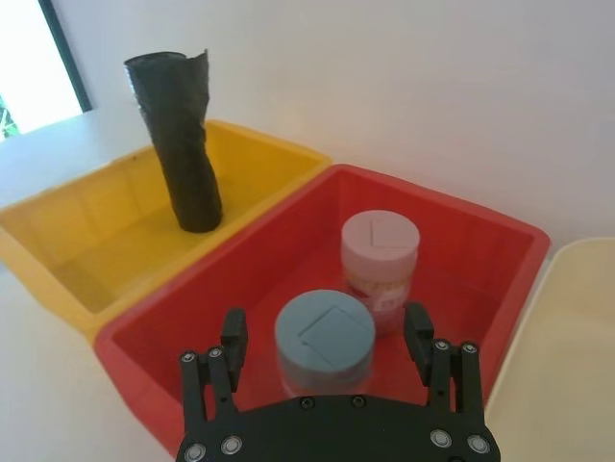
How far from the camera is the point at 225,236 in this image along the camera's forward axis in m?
0.262

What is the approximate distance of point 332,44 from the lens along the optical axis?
342 millimetres

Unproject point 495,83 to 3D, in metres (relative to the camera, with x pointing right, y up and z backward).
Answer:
(0.138, 0.107, -0.272)

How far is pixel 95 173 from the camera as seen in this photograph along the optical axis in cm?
35.5

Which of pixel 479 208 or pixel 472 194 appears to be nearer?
pixel 479 208

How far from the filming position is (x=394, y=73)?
319 mm

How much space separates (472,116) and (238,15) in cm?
26.1

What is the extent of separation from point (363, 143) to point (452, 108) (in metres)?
0.096

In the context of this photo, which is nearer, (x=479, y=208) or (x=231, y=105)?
(x=479, y=208)

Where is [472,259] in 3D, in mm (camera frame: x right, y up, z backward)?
(123, -21, -278)

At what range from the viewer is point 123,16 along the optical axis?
1.665 ft

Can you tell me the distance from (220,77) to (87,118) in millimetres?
311

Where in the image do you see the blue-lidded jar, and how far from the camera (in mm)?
(324, 339), 169 mm

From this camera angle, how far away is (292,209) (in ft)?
0.946

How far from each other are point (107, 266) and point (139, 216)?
67mm

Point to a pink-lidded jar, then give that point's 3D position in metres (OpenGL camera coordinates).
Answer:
[381,254], at (0.043, -0.013, -0.213)

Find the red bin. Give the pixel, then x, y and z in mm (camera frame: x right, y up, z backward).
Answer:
(461, 231), at (112, 0, -270)

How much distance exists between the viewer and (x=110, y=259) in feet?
1.181

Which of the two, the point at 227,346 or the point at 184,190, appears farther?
the point at 184,190

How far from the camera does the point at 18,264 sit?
26.2 centimetres
